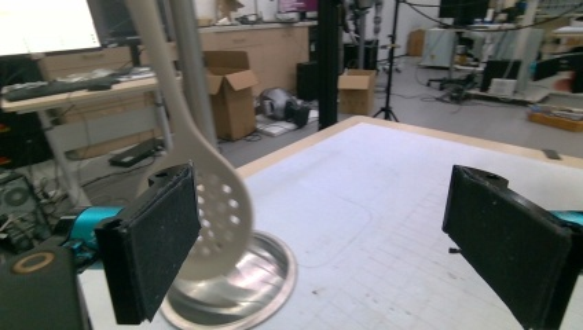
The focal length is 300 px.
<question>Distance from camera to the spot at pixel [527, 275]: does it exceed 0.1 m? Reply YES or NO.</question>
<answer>NO</answer>
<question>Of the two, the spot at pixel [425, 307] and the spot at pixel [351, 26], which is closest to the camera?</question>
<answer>spot at pixel [425, 307]</answer>
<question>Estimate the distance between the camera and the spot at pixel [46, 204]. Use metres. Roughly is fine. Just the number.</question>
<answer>1.6</answer>
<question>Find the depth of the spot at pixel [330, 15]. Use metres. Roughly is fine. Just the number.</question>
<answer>1.4</answer>
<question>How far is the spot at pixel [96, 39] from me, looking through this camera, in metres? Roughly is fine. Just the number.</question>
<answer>1.4</answer>
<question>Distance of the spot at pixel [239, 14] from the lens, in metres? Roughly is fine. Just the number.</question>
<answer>3.1</answer>
